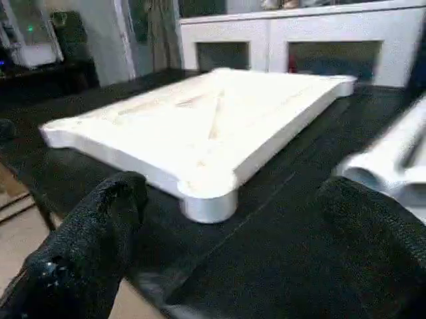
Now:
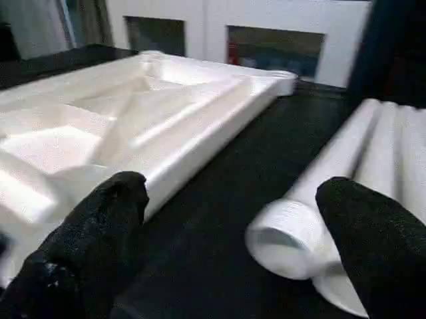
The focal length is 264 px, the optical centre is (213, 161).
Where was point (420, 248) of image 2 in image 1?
on the gripper
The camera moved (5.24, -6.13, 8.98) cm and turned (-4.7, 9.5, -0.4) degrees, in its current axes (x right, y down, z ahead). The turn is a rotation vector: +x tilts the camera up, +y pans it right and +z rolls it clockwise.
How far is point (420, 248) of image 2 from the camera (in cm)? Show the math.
Same point in image 1: it moves with the camera, so can't triangulate
Estimated depth: about 5.9 cm
